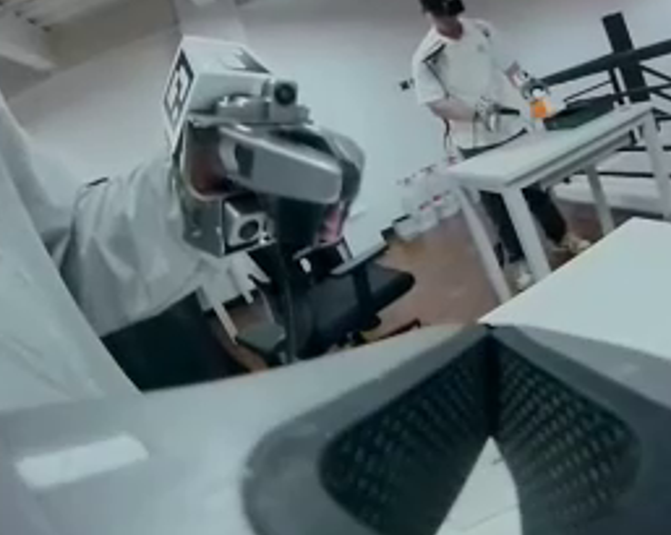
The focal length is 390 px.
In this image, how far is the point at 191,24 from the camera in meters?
3.23

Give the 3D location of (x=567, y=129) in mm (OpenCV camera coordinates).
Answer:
(922, -536, 1339)

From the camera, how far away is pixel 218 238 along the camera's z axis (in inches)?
11.68

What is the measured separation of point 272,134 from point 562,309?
1.300 ft

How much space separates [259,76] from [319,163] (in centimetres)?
11.3

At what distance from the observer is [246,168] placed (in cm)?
24.9

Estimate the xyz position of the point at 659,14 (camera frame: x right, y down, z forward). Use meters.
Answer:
(3.457, -2.720, 2.708)

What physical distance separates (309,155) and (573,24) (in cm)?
434.1

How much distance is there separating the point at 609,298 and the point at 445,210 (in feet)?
11.64

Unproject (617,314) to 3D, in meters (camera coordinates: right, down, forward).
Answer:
(0.303, 0.073, 0.378)

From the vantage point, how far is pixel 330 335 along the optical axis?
176.1cm

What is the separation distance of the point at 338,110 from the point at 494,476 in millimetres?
3715

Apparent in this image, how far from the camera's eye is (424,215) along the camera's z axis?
12.643ft

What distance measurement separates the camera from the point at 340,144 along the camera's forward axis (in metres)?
0.26

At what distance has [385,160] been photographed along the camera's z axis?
3.79 m

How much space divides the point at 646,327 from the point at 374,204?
3.67 meters

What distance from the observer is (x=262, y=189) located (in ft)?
0.81

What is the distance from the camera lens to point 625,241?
19.02 inches
